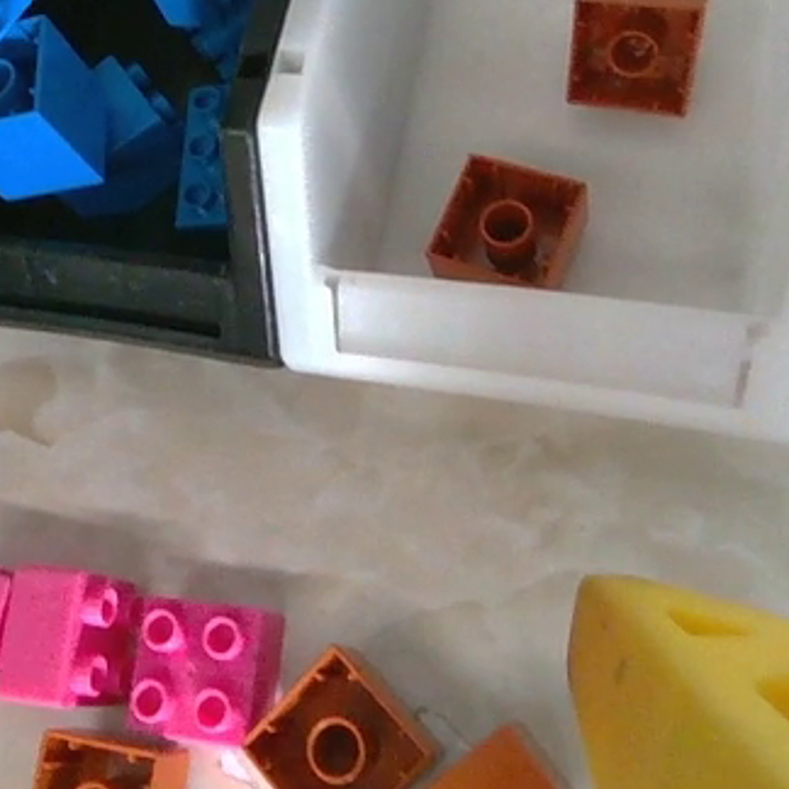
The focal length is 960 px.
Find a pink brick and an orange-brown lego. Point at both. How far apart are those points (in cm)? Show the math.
Pink brick: pixel (208, 661), depth: about 22.9 cm
Orange-brown lego: pixel (636, 20), depth: about 24.6 cm
Difference in the image plane: about 19.2 cm
Depth difference = 24.6 - 22.9 = 1.7 cm
Distance = sqrt(difference in the image plane^2 + depth difference^2) = sqrt(19.2^2 + 1.7^2) = 19.3 cm
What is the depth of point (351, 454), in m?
0.26
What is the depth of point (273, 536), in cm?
25.7
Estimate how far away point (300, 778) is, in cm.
21.2
